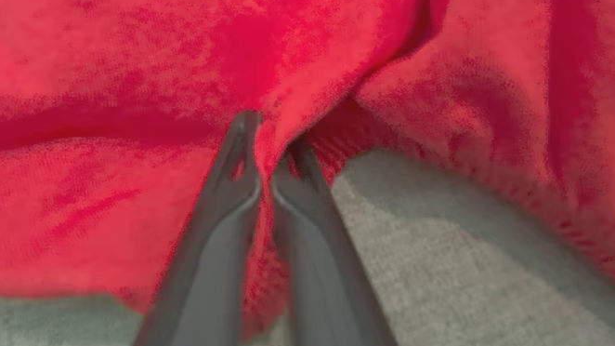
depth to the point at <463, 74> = 9.6 cm.
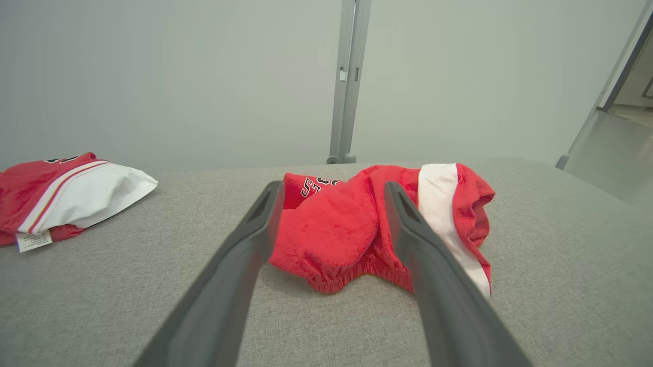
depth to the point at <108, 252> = 23.6 cm.
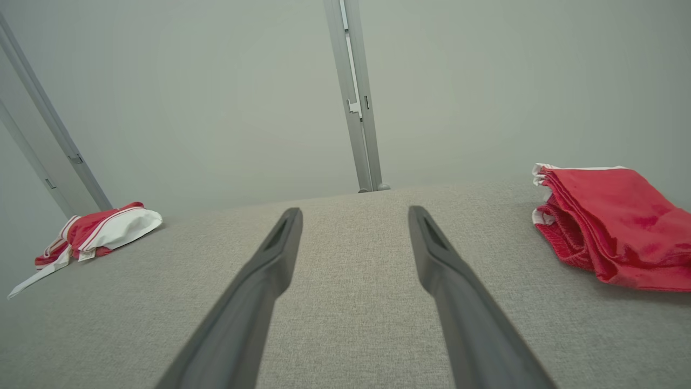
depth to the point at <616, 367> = 17.1 cm.
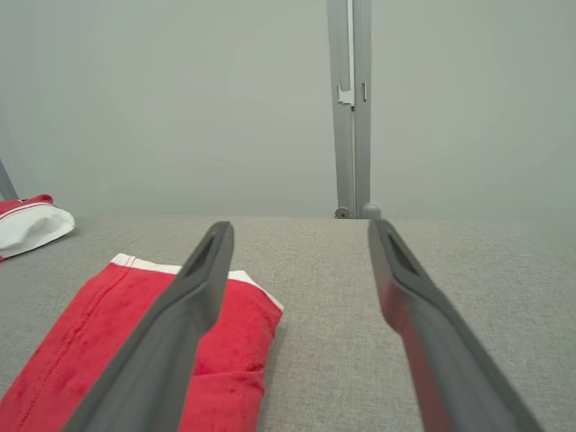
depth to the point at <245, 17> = 57.5 cm.
